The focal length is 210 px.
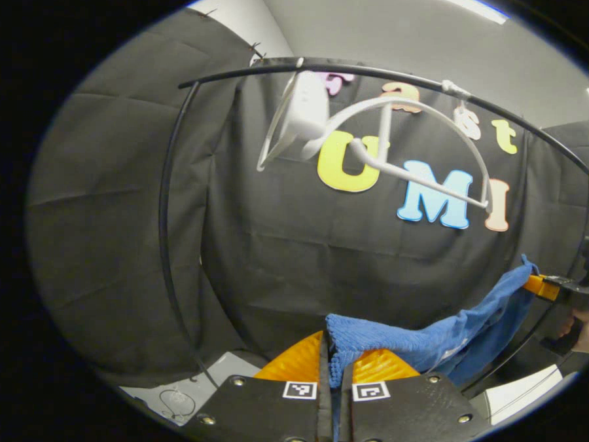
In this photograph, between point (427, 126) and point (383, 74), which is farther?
point (427, 126)

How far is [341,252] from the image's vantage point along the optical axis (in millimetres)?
842

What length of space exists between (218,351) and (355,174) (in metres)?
1.344

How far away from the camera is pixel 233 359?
101.5 cm

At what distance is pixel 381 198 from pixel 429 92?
0.780 m

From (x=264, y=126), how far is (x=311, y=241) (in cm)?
66.5

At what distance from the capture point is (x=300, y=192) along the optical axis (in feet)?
2.920

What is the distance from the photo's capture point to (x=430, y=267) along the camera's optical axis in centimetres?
75.9

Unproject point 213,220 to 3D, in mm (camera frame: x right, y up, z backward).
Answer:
(-392, 5, -955)

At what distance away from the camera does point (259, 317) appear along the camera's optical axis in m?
0.924

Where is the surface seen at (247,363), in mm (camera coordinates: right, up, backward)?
(-359, -994, -999)

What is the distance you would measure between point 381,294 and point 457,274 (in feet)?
1.314

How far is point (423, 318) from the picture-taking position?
75.7 cm

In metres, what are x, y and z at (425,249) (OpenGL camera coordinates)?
(0.561, -0.140, -0.770)

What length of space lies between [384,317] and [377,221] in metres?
0.502

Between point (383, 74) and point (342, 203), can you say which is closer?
point (383, 74)

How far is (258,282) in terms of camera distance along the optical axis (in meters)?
0.914

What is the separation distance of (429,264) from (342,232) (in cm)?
43.3

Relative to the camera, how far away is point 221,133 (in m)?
0.943

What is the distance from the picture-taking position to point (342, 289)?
2.726 ft

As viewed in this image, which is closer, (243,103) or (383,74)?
(383,74)
